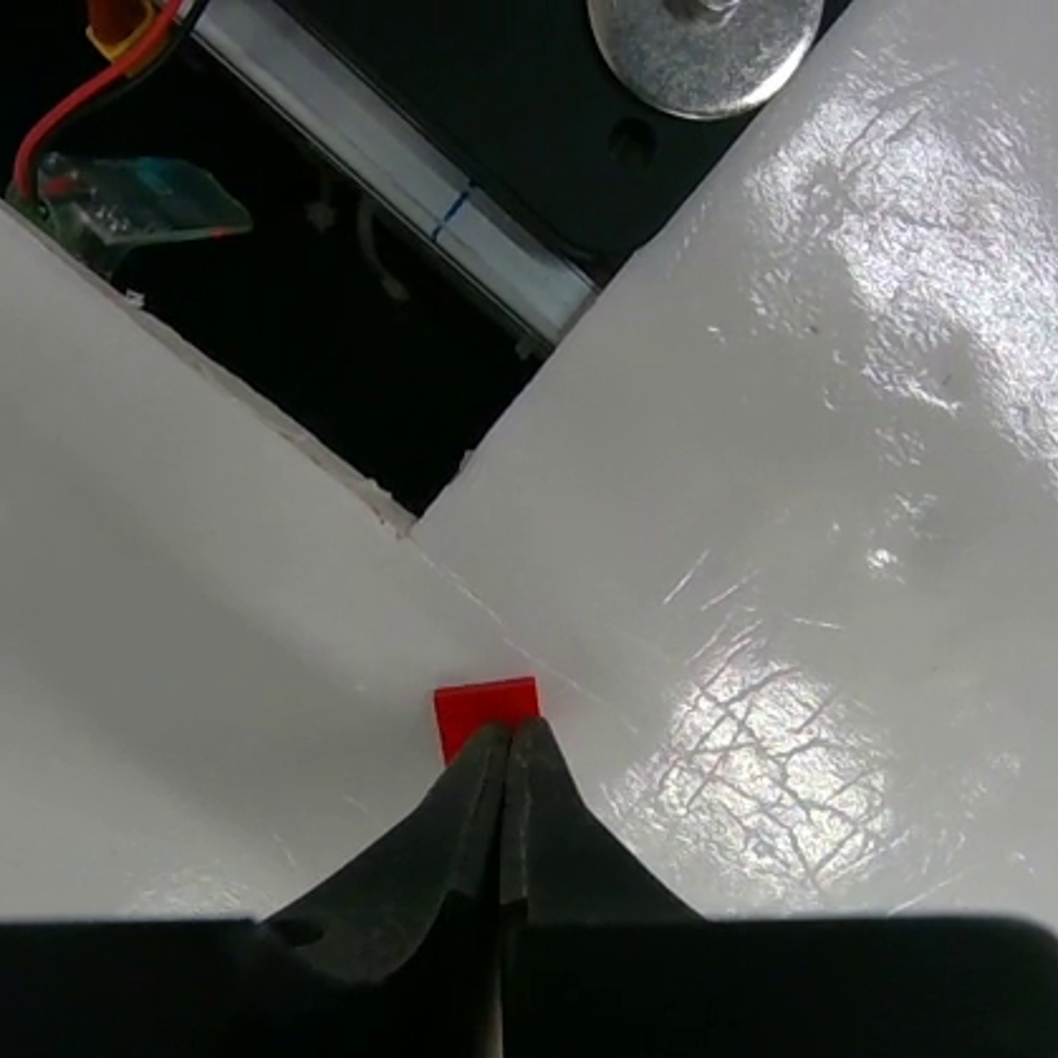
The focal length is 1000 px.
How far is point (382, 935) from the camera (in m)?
0.072
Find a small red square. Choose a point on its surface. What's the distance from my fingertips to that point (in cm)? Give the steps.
Where the fingertips would meet: at (515, 742), depth ≈ 14.9 cm
Small red square: at (491, 700), depth ≈ 15.6 cm
Forward = object depth − fingertip depth = 15.6 − 14.9 = 0.7 cm
Right of the fingertips ≈ -0.4 cm
Down from the fingertips ≈ -0.6 cm
Distance = √(forward² + right² + down²) = √(0.7² + (-0.4)² + (-0.6)²) = 1.0 cm
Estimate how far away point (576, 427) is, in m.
0.146
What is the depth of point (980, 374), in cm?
14.6
